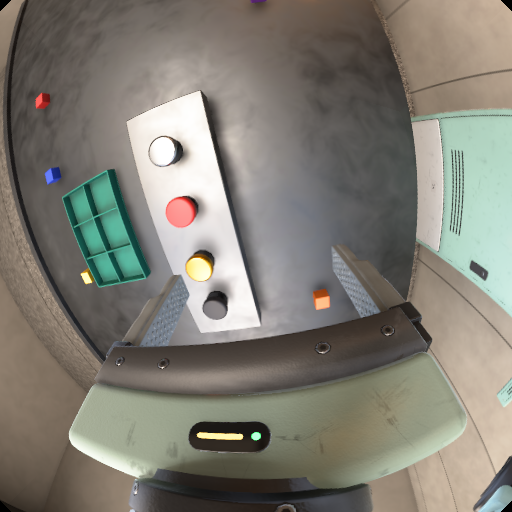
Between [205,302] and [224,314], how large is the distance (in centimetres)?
3.8

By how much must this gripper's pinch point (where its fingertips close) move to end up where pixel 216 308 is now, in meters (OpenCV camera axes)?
(-0.066, 0.075, 0.191)

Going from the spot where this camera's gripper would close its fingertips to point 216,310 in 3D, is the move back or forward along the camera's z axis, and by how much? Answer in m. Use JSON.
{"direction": "forward", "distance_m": 0.193}

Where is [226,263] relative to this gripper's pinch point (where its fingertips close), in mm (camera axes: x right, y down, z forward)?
(-48, 0, 192)

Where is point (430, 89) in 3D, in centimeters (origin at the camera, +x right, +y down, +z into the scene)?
(99.1, -94.6, 64.7)

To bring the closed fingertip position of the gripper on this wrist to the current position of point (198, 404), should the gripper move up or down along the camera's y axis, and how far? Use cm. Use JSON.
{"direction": "down", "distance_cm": 2.6}

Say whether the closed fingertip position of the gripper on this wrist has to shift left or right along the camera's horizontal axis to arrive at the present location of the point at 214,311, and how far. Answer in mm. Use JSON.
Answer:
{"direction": "left", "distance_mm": 70}

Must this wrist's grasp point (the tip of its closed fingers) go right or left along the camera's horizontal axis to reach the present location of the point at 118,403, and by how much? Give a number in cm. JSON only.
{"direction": "left", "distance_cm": 4.2}

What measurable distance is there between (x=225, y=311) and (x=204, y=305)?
3.6 centimetres

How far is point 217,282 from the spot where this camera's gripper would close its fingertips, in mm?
221

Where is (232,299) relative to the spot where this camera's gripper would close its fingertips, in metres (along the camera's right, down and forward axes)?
(-0.042, 0.066, 0.223)

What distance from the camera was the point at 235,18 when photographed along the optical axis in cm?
19.7

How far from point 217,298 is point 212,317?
0.126ft

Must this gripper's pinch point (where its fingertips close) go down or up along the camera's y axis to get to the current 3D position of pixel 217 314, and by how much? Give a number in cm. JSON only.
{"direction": "down", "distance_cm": 8.7}

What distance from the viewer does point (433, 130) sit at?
0.321 metres

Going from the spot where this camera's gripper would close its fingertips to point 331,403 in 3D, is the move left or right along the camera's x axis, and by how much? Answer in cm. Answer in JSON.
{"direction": "right", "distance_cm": 1.7}

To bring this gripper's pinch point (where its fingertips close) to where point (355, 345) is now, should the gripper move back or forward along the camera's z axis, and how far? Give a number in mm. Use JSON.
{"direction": "back", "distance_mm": 100}

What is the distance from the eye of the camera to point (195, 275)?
1.040 feet

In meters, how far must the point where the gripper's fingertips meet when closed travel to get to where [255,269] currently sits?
0.242

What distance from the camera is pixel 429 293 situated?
119.6 centimetres
